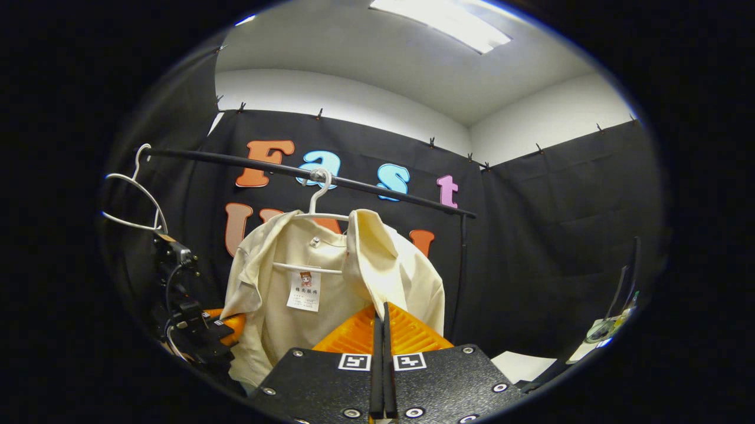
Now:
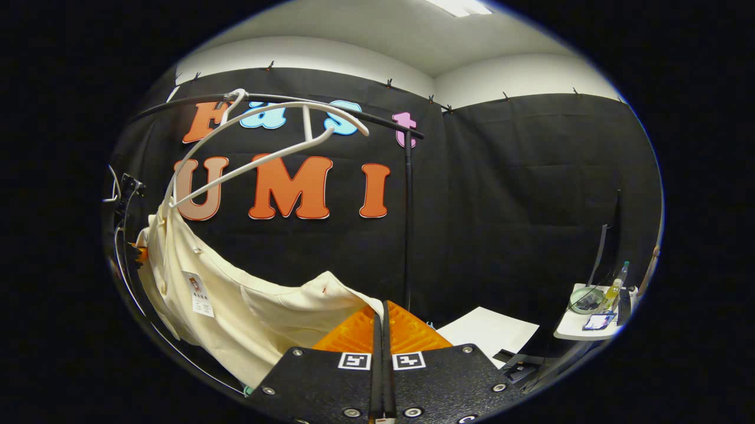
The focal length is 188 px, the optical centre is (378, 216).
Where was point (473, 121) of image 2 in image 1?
[510, 179]
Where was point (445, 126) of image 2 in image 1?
[484, 187]
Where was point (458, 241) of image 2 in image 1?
[493, 298]
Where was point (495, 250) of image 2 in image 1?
[527, 305]
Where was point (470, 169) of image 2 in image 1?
[508, 229]
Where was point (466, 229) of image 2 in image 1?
[502, 287]
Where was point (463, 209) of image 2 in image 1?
[500, 268]
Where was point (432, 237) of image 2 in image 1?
[469, 295]
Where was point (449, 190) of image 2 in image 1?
[487, 249]
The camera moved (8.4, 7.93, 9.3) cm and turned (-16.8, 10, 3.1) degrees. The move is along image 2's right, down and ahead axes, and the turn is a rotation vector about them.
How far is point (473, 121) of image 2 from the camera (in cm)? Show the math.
Match in image 1: (510, 179)
Lens distortion: too large to triangulate
Depth by eye ~ 118.9 cm
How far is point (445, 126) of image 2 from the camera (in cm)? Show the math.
Match in image 1: (484, 187)
Lens distortion: too large to triangulate
Depth by eye ~ 139.3 cm
